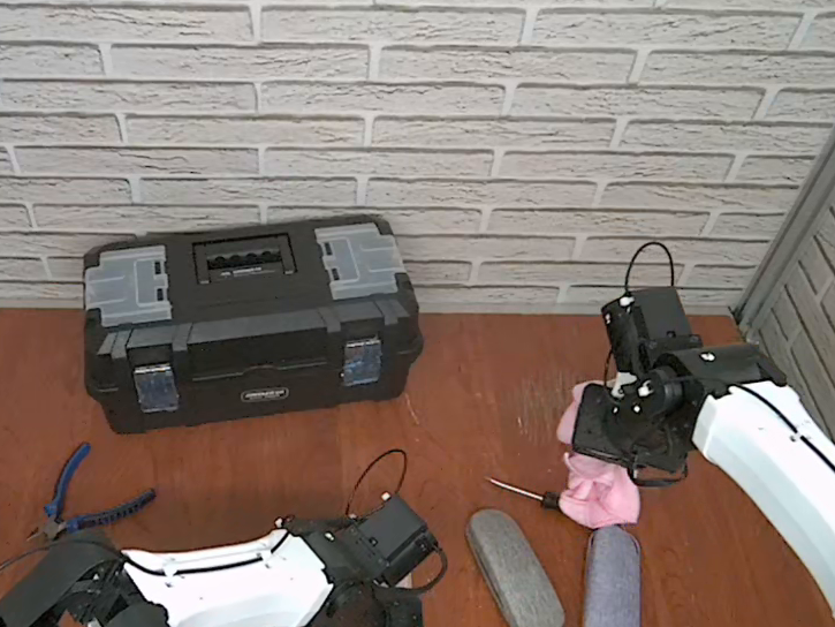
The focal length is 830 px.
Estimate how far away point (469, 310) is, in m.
1.239
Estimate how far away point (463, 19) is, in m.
0.937
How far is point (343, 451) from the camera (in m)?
1.075
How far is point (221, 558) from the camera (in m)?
0.583
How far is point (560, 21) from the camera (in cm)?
93.9
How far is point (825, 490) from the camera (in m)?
0.526
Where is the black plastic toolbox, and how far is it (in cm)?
(243, 322), 97.4 cm
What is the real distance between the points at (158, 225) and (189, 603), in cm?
75.3
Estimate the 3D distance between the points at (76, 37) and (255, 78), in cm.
20.7
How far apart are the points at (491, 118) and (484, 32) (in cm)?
11.1
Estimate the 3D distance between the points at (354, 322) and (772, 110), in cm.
57.8
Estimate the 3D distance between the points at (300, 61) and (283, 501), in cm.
52.5
